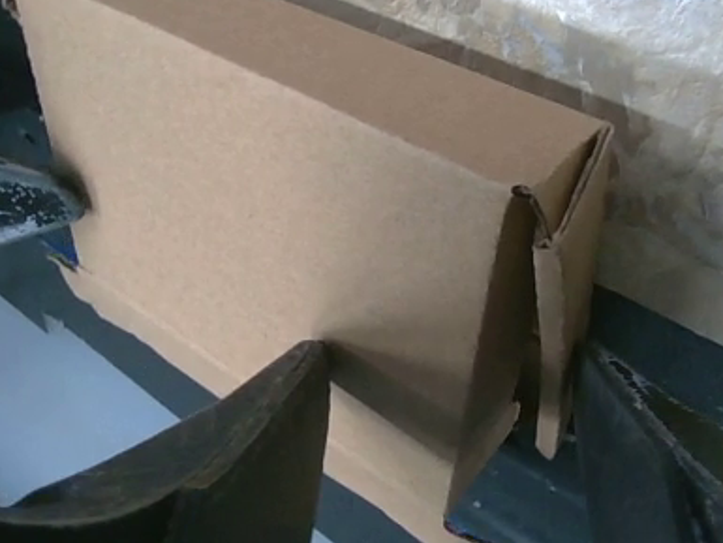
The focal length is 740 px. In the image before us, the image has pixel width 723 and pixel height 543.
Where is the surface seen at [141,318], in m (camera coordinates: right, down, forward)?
(-0.057, 0.012, 0.204)

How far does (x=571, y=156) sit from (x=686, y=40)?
30 millimetres

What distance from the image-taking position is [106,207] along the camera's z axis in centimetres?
18.4

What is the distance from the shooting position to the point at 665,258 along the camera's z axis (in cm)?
13.5

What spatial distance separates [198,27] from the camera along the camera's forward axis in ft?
0.45

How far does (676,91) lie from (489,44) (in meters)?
0.04

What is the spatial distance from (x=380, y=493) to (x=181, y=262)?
6.8 centimetres

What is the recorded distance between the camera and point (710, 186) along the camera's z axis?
123mm

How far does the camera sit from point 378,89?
12.1 cm

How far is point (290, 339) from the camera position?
0.16 meters

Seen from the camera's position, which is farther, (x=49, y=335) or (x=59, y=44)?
(x=49, y=335)

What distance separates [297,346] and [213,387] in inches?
2.44

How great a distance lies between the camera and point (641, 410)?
9.8cm

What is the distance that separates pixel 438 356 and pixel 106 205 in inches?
3.83

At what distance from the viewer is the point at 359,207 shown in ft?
0.41

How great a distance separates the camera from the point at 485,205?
0.346 feet

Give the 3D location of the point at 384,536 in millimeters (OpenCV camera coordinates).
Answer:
(8, 87, 244)

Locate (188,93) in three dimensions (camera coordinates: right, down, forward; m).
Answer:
(-0.031, -0.033, 0.140)

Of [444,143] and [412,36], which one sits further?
[412,36]

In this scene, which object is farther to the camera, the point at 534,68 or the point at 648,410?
the point at 534,68

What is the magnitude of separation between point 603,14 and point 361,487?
0.11 metres

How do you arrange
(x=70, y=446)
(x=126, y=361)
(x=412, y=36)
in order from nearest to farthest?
(x=412, y=36), (x=126, y=361), (x=70, y=446)

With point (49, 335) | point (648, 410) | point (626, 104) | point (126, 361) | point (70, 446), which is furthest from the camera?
point (70, 446)
